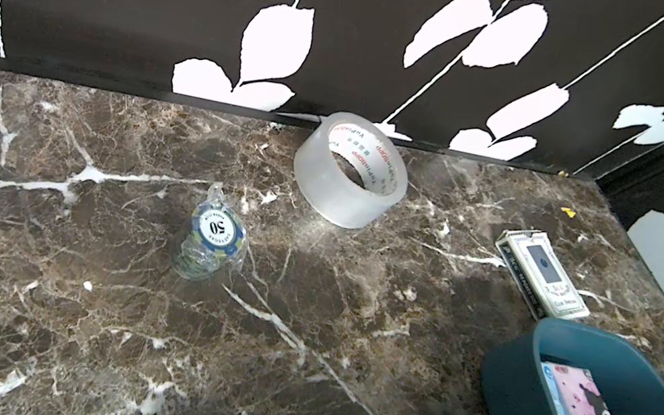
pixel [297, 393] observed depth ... 34.8 centimeters
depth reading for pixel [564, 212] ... 73.0 centimeters
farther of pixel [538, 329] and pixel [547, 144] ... pixel [547, 144]
